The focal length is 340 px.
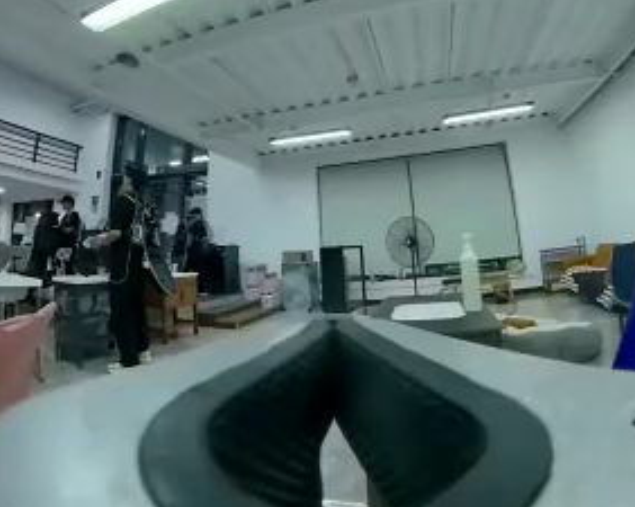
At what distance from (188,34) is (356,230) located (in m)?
3.818

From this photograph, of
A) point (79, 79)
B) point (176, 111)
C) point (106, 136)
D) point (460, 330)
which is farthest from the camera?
point (106, 136)

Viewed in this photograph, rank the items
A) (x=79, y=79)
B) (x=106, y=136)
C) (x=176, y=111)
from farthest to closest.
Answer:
(x=106, y=136)
(x=176, y=111)
(x=79, y=79)

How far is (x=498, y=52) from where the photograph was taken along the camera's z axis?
2.809m

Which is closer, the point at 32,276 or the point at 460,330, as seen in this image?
the point at 460,330

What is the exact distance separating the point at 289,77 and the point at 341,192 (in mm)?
2423

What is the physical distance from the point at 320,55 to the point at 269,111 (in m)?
1.542

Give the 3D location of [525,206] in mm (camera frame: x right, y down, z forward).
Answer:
(3134, -569, 4644)

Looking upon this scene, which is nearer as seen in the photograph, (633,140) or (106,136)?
(633,140)

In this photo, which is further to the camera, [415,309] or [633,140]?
[633,140]

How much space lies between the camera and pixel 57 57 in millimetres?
2406

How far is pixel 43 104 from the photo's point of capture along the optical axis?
5477mm

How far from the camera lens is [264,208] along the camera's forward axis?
571.3 centimetres

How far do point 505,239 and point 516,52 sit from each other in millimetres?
2898

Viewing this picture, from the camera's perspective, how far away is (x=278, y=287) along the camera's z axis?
5.768m

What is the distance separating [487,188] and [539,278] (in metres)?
1.583

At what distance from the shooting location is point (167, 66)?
2695 mm

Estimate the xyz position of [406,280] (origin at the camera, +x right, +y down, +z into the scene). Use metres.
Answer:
(1.355, 0.443, 5.272)

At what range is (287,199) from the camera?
560.0cm

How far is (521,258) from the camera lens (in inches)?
189.27

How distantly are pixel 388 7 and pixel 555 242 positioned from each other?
14.258 ft

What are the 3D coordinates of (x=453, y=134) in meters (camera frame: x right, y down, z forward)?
(2.168, -1.797, 4.877)

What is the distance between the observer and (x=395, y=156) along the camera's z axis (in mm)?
5181
